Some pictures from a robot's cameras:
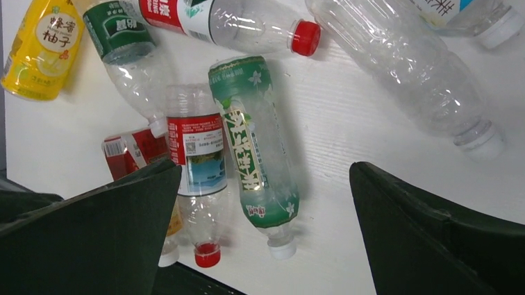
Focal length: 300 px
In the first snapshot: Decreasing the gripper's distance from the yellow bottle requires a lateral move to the left.
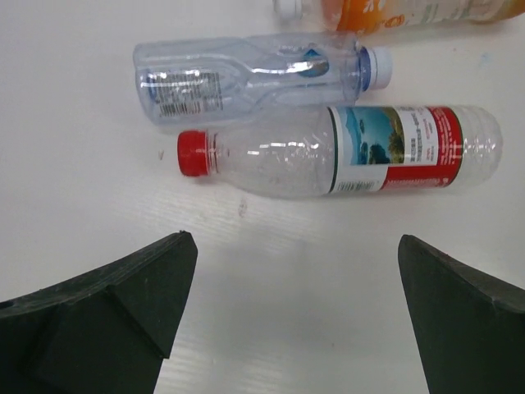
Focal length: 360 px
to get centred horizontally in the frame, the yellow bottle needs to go left.
